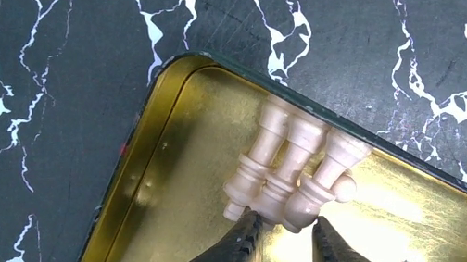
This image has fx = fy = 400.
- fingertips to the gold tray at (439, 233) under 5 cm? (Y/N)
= N
